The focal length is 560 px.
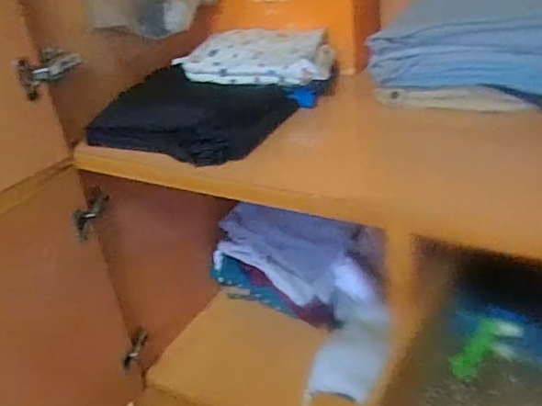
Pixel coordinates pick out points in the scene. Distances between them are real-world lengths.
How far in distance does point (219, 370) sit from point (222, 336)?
0.235ft

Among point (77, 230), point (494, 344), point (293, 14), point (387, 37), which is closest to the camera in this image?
point (494, 344)

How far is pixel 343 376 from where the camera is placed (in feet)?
3.299

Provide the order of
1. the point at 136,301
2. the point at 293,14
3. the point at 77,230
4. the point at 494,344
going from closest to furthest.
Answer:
the point at 494,344
the point at 77,230
the point at 293,14
the point at 136,301

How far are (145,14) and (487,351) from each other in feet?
2.364

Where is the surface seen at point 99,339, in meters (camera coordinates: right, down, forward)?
(-0.321, 0.255, 1.049)

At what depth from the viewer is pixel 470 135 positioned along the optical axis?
3.107 feet

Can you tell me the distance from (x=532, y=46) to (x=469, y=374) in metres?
0.431

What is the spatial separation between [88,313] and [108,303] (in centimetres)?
4.1

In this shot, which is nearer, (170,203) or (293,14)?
(293,14)

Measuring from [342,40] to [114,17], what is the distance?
1.293 ft

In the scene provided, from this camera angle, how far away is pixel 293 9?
1.015 meters

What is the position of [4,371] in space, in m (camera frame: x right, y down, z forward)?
(-0.437, 0.276, 0.919)

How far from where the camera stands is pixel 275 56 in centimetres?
91.9

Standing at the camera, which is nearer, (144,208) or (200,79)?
(200,79)

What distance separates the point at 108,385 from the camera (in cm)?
106.5

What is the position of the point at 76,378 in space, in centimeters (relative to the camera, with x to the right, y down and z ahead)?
(-35.4, 32.1, 102.2)

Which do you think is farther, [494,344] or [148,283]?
[148,283]

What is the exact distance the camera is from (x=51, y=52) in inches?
31.91

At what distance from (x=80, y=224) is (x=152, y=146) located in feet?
0.617

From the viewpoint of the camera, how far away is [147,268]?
44.66 inches

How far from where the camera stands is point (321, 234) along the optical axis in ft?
3.865

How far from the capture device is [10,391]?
92.6 cm
